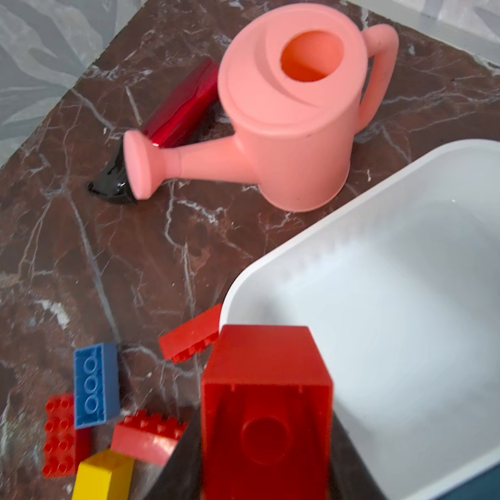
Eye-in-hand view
Q1. If the robot turned its wrist camera as little as possible so that the yellow lego at (106, 471) just slipped out of view, would it turn right or left?
A. right B. left
A1. A

Q2. After exchanging the two side halves of this picture, would the right half contain the yellow lego at (106, 471)?
A. no B. yes
A2. B

